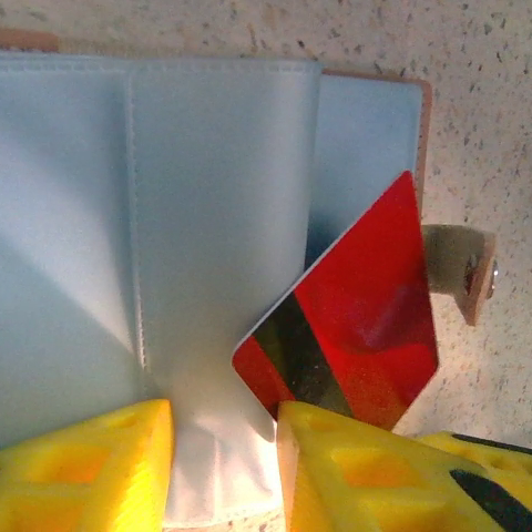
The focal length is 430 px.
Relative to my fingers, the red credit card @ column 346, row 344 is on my right.
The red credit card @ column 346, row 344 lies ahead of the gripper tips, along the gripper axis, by 15 mm.
